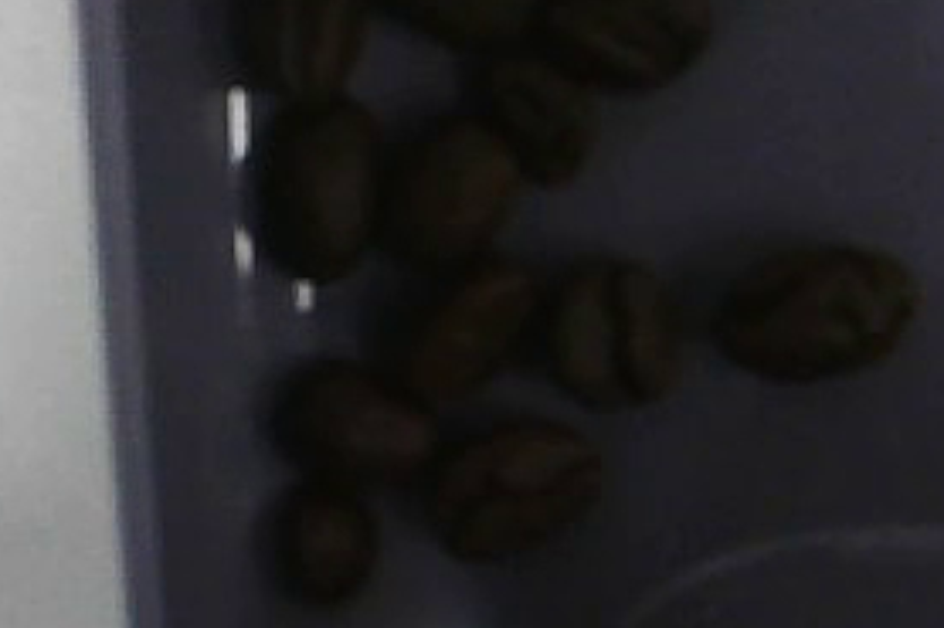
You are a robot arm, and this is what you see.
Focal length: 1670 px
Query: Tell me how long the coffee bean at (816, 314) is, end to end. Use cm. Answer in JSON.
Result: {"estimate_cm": 1.4}
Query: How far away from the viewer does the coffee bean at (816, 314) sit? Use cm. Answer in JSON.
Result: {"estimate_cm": 12.2}
